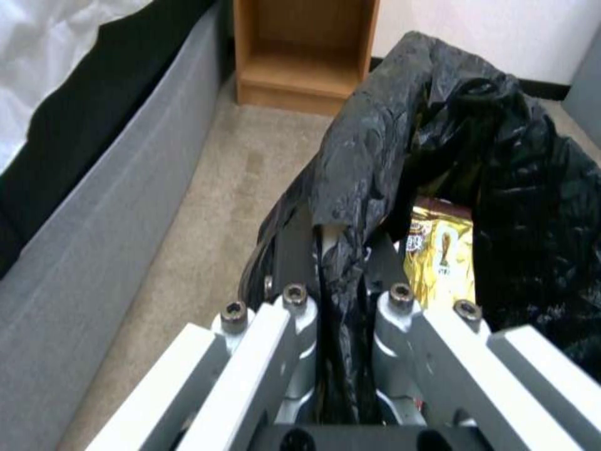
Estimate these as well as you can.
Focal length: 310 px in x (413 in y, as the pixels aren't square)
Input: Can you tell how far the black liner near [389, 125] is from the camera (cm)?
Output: 12.4cm.
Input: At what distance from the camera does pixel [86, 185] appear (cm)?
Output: 42.8cm.
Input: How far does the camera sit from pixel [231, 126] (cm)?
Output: 89.3cm.
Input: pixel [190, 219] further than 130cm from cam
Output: No.
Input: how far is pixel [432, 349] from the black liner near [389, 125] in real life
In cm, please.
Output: 7.1cm.
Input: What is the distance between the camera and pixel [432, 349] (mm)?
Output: 78mm.
